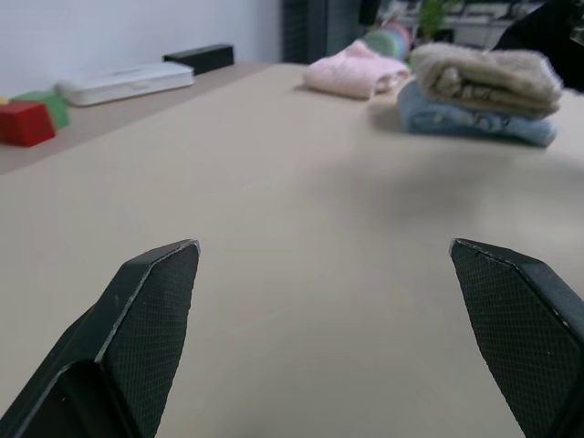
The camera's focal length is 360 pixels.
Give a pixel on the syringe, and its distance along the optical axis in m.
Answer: I'd need a view that shows the syringe, and this one doesn't.
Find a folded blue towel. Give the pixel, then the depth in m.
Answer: x=474, y=121, 0.397 metres
